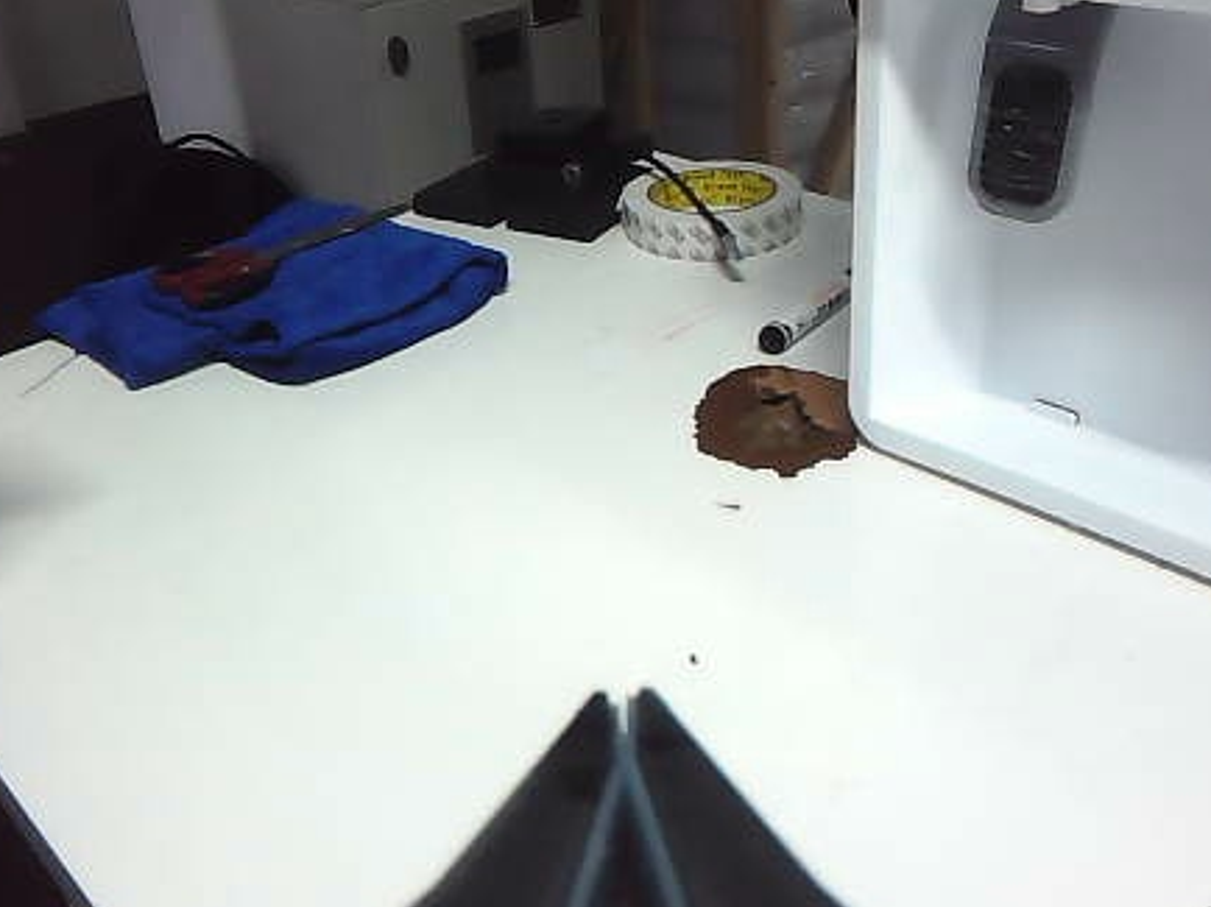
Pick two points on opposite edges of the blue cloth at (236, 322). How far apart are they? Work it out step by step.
True size: about 24.5 cm
Edge pixels: (85, 353), (507, 269)
Apparent size = sqrt((507 - 85)^2 + (353 - 269)^2) = 430 px
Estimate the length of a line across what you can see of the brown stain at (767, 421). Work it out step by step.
True size: about 7.3 cm
Edge pixels: (696, 421), (849, 421)
Apparent size = 849 - 696 = 153 px
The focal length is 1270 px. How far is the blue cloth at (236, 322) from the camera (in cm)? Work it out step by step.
Distance from the camera = focal length * true size / apparent size = 1270 * 24.5 / 430 = 72.4 cm
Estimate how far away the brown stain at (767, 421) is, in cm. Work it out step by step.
Distance from the camera = focal length * true size / apparent size = 1270 * 7.3 / 153 = 60.6 cm
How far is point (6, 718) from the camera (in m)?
0.47
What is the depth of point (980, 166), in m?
0.47
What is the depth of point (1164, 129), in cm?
45.9
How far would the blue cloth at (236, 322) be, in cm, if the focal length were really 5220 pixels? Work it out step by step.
Distance from the camera = focal length * true size / apparent size = 5220 * 24.5 / 430 = 297.4 cm
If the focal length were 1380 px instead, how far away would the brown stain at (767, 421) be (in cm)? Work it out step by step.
Distance from the camera = focal length * true size / apparent size = 1380 * 7.3 / 153 = 65.8 cm
